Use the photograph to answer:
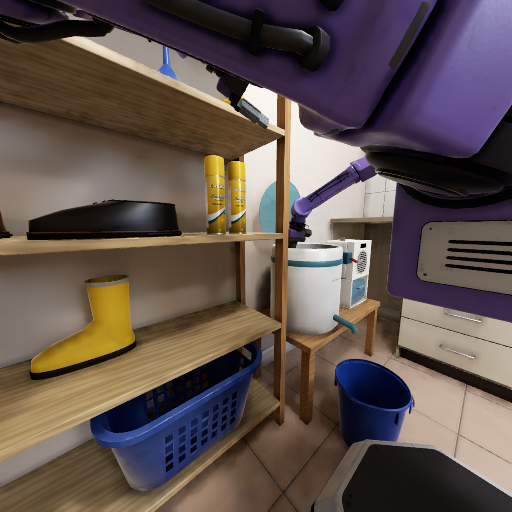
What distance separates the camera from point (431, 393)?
0.985 metres

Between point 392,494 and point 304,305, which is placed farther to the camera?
point 304,305

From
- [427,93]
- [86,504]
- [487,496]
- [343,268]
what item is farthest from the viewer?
[343,268]

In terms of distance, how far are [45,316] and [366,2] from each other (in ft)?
2.805

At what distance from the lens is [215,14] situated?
0.075 m

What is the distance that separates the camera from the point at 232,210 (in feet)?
1.993

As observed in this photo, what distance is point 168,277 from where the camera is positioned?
30.56 inches

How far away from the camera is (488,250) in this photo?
177 millimetres

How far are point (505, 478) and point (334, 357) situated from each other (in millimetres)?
692

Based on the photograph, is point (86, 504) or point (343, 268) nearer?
point (86, 504)

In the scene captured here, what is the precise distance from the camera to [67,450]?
0.633m

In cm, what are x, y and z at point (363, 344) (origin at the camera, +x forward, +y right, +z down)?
(139.4, 75.8, 62.4)

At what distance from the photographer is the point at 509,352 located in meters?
0.885

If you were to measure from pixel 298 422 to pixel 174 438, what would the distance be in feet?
1.821

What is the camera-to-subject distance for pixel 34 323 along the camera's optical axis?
0.555 meters

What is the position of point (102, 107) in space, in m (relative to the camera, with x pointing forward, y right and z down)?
(0.497, -0.386, -0.373)

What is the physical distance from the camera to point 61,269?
578 millimetres

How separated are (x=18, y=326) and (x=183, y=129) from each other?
28.37 inches

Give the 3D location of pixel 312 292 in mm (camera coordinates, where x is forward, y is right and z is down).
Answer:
(811, 232, 150)

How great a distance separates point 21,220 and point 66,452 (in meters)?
0.721

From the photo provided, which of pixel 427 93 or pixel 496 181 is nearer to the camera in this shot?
pixel 427 93

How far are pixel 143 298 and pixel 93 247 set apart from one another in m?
0.410

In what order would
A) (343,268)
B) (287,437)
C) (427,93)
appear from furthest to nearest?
(343,268) > (287,437) > (427,93)
